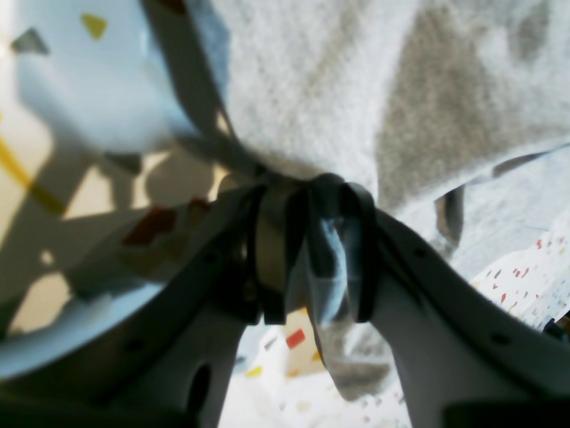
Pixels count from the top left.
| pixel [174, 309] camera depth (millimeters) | 66 |
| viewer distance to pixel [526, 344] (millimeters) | 50 |
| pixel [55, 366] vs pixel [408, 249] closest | pixel [55, 366] |
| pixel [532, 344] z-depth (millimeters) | 50 |
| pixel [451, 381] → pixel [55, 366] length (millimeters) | 68 |
